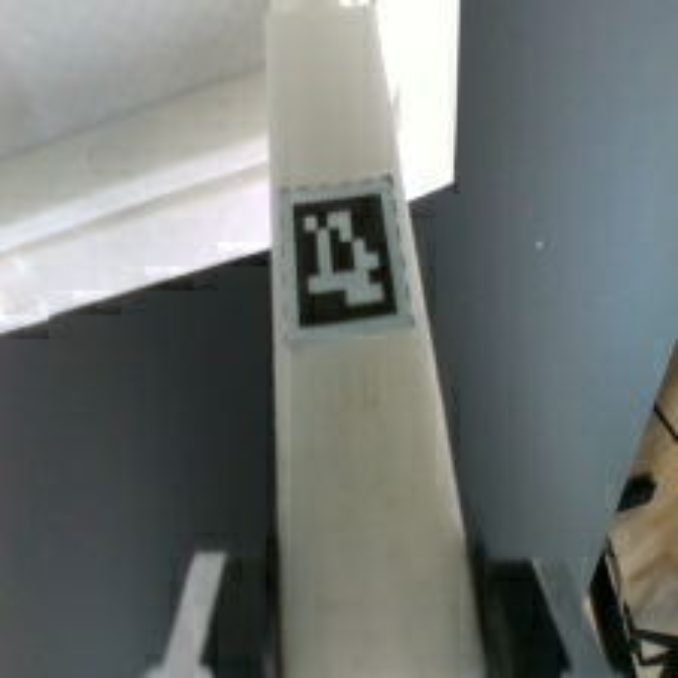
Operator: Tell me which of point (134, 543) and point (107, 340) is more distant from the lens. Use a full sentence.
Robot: Comparing point (134, 543) with point (107, 340), the object at greater depth is point (134, 543).
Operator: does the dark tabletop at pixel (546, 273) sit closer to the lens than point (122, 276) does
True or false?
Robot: False.
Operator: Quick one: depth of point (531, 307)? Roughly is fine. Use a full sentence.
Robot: In camera coordinates, point (531, 307) has a depth of 28 centimetres.
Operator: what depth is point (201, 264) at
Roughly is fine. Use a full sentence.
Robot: The distance from the camera to point (201, 264) is 20 centimetres.
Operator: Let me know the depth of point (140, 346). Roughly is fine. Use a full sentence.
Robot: Measured from the camera, point (140, 346) is 26 centimetres away.
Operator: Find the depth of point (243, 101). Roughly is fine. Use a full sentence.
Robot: Point (243, 101) lies at roughly 19 centimetres from the camera.
